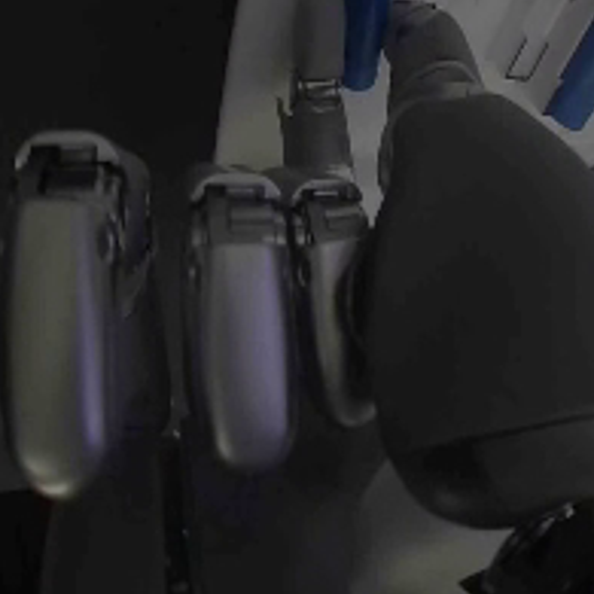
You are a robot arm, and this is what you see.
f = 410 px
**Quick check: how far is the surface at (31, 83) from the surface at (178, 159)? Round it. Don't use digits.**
six centimetres

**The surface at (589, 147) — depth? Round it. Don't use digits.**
twenty-five centimetres

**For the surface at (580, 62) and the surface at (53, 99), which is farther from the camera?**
the surface at (580, 62)

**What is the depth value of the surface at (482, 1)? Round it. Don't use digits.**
thirteen centimetres

